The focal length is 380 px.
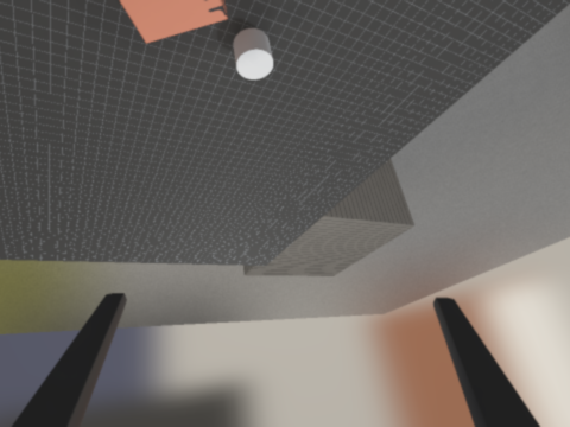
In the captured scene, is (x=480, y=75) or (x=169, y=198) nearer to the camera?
(x=480, y=75)

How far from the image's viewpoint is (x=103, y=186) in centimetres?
44.3

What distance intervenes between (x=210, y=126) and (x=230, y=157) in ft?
0.188

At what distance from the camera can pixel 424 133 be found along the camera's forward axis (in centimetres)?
191.0

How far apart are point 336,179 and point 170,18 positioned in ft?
1.043

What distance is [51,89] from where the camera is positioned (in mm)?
313

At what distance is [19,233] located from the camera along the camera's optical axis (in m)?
0.503

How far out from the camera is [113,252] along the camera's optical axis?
60.1 cm

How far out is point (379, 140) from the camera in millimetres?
454

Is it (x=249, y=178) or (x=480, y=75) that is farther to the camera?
(x=249, y=178)

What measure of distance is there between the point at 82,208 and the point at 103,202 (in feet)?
0.098

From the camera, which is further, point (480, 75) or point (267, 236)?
point (267, 236)

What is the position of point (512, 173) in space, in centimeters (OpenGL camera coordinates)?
(145.9, 25.6, -247.1)

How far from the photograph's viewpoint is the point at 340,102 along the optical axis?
0.385m

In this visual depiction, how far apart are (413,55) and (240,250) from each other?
44.2cm

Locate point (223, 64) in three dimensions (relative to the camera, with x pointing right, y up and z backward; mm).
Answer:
(-51, 125, -320)

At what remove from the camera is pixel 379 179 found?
1780 mm

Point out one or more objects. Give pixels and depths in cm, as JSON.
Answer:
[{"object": "cap", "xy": [253, 53], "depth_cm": 28.6}]
